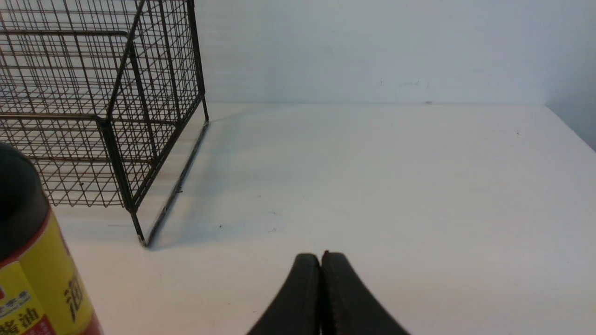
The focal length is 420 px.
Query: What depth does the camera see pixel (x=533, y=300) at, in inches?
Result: 11.9
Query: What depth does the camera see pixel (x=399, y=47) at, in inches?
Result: 21.6
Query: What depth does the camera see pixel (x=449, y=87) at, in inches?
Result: 22.8
